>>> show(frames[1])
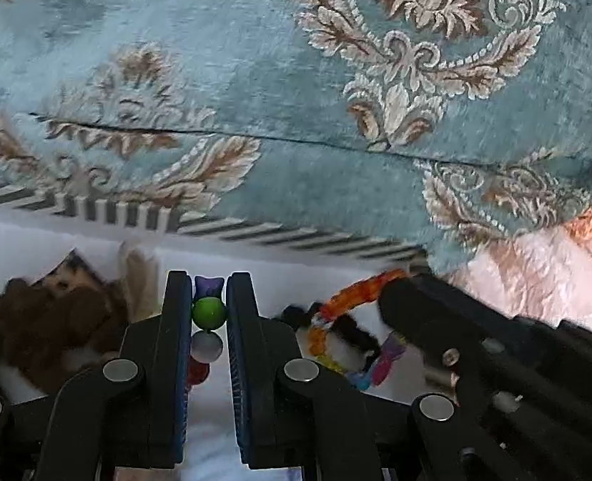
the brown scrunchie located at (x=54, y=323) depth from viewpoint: 178 millimetres
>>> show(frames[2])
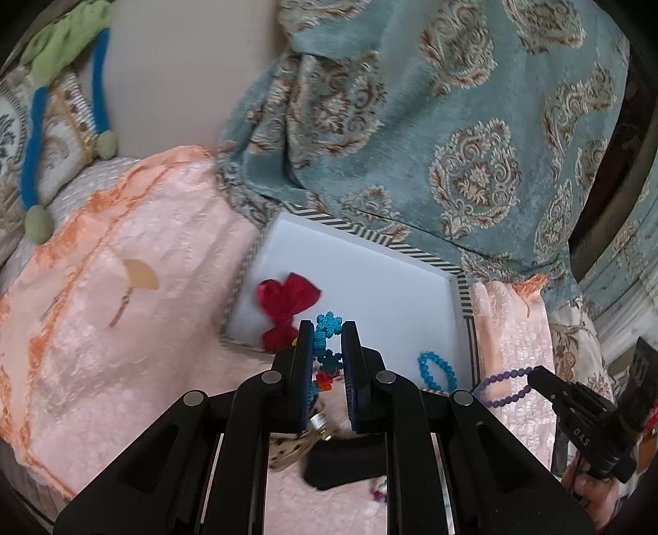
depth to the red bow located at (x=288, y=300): 283 millimetres
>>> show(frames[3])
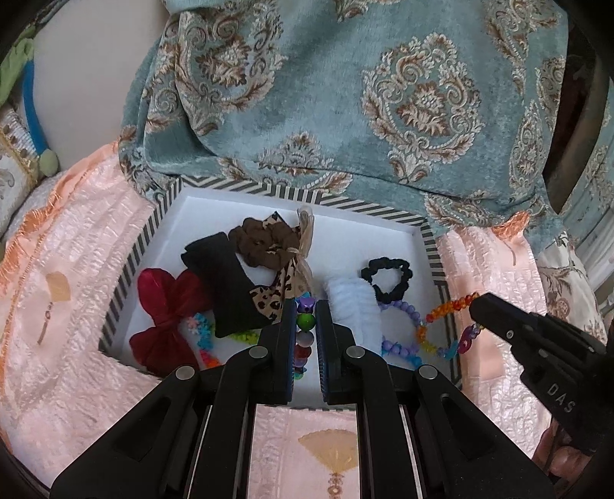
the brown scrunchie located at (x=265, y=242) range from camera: 235 millimetres
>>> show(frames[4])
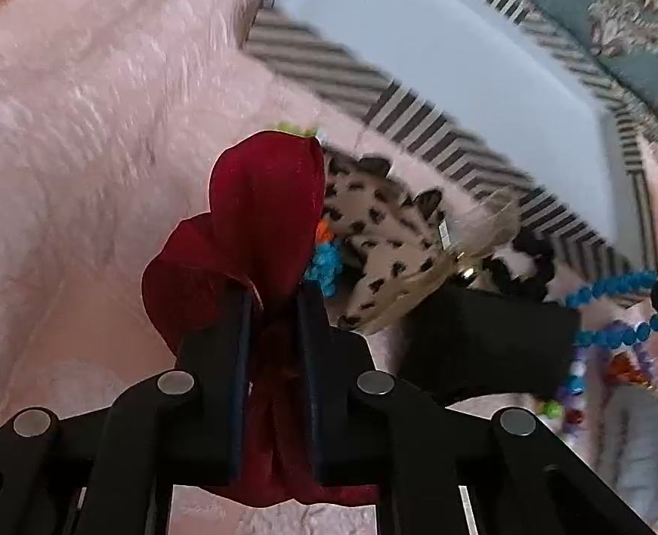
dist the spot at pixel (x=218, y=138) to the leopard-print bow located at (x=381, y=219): 82 millimetres
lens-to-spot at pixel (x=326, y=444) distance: 69 millimetres
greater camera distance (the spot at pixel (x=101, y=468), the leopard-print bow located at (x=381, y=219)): the leopard-print bow located at (x=381, y=219)
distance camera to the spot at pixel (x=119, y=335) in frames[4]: 147 millimetres
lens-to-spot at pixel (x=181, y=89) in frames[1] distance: 246 millimetres
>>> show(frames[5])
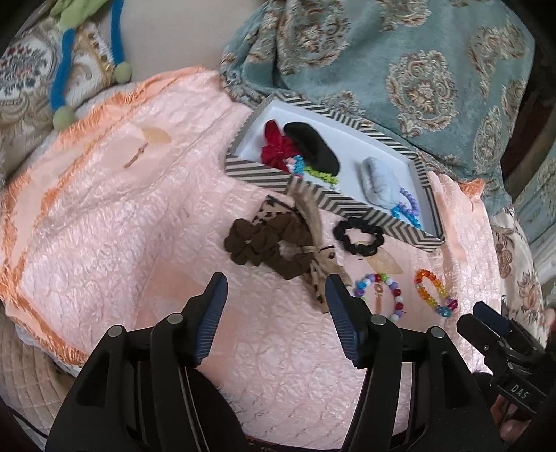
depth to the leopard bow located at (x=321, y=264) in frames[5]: 186 millimetres
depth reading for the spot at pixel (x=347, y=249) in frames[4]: 166 millimetres
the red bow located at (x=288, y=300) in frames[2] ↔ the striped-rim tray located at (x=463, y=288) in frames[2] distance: 291 millimetres
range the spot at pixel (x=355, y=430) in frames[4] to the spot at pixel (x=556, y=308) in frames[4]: 174 millimetres
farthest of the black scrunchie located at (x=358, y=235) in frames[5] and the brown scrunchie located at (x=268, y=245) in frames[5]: the black scrunchie
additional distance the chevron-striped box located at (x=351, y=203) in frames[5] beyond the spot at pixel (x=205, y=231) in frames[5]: 32 millimetres
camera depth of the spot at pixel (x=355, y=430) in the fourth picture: 72 millimetres
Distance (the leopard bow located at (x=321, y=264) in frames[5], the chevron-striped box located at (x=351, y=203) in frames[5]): 93 millimetres
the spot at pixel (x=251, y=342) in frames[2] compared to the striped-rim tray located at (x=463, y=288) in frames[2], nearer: the spot at pixel (x=251, y=342) in frames[2]
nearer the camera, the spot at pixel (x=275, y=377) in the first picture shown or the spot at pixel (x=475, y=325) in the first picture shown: the spot at pixel (x=275, y=377) in the first picture shown
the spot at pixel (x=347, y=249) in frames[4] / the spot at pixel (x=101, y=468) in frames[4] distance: 122 millimetres
